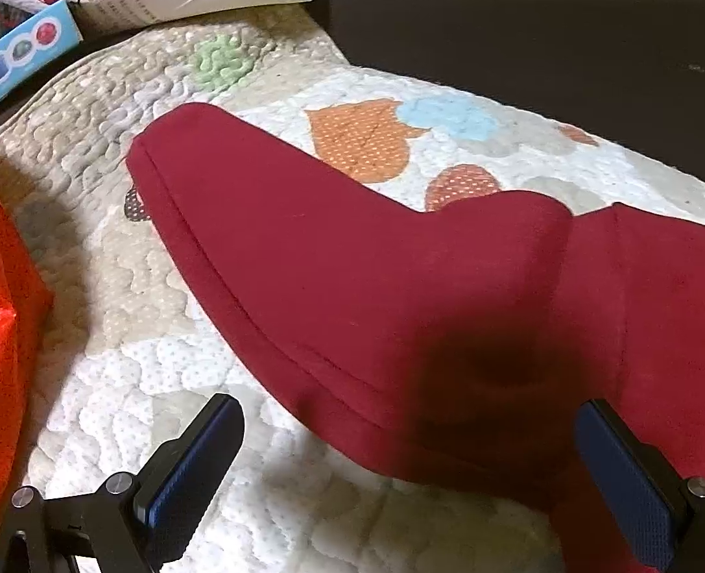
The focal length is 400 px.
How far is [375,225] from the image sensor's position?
0.712 ft

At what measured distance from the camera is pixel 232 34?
0.357m

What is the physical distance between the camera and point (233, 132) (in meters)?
0.276

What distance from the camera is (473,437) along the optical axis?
141 mm

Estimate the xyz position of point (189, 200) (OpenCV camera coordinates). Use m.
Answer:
(-0.105, -0.054, 0.236)

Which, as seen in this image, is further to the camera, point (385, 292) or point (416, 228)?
point (416, 228)

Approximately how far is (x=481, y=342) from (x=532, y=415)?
3.9 centimetres

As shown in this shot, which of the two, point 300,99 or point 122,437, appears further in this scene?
point 300,99

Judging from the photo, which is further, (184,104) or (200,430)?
(184,104)

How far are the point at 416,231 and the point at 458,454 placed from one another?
11.8cm

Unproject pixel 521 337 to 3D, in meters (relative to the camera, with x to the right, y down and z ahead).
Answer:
(0.075, 0.023, 0.167)

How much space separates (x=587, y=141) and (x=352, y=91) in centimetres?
21.6

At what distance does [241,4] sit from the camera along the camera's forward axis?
0.331 m

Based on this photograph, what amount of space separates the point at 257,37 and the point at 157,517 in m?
0.453

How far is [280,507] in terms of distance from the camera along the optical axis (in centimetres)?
14.7

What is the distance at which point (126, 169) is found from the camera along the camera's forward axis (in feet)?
0.908

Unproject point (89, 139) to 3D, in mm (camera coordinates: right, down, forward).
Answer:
(-232, -125, 275)

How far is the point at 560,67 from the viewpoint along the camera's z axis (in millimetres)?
303

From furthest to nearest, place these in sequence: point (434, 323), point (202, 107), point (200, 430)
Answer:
point (202, 107)
point (434, 323)
point (200, 430)

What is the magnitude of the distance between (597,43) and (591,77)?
1.42 inches

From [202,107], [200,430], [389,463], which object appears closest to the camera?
[200,430]

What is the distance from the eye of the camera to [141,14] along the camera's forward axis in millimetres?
297

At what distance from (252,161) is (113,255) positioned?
111mm
